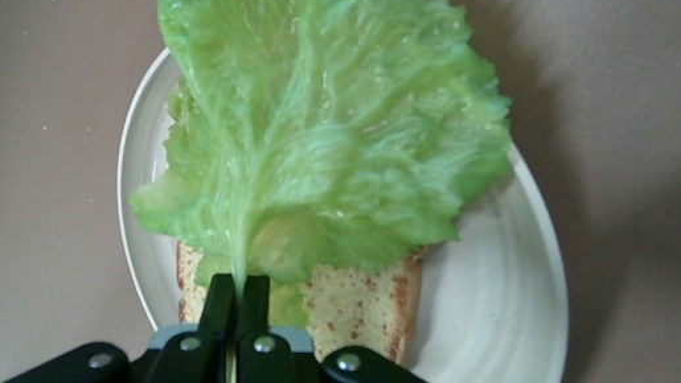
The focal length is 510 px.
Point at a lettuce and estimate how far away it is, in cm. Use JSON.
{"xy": [336, 108], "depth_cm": 14.4}
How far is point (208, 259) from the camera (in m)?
0.150
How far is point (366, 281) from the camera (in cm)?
17.9
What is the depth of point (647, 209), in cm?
14.9
